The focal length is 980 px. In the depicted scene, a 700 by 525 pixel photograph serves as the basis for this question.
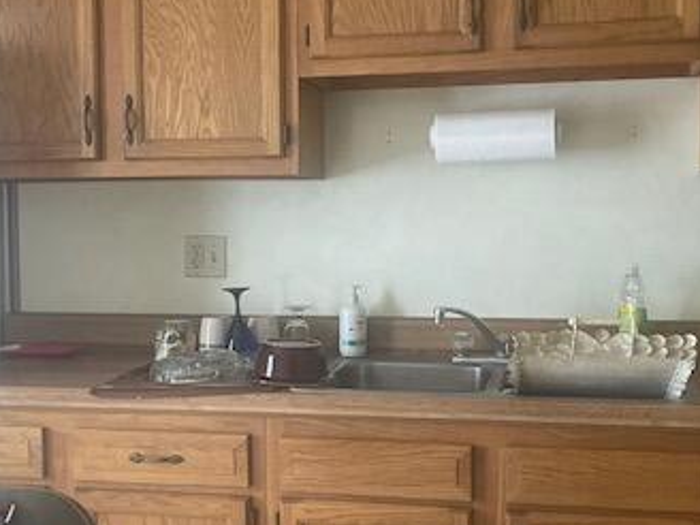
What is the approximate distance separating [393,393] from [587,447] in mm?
389

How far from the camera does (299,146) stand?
89.8 inches

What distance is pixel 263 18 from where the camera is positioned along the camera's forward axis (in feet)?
7.36

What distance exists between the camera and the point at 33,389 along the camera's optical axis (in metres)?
2.07

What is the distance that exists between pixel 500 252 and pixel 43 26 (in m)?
1.25

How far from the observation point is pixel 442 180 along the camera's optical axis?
2.50m

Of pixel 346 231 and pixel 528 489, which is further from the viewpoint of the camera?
pixel 346 231

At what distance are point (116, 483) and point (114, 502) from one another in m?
0.04

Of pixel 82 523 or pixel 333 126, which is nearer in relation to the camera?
pixel 82 523

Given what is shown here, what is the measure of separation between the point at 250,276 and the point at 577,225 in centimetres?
86

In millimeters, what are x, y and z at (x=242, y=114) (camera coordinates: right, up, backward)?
(-251, 344, -2268)

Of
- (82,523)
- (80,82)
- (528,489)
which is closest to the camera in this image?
(82,523)

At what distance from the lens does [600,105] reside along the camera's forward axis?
7.91ft

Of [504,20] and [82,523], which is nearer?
[82,523]

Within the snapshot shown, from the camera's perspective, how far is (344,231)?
2.55m

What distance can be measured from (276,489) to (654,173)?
3.92ft

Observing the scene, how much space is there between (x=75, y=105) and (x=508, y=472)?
1.33 meters

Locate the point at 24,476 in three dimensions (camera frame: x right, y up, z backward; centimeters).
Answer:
(-70, -46, -209)

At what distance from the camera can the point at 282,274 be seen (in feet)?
8.48

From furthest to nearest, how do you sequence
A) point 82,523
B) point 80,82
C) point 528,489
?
1. point 80,82
2. point 528,489
3. point 82,523

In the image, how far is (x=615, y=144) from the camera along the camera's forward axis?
2.41 m

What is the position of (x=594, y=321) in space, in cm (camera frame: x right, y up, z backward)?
(60, -15, -242)

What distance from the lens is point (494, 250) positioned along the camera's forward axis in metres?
2.48
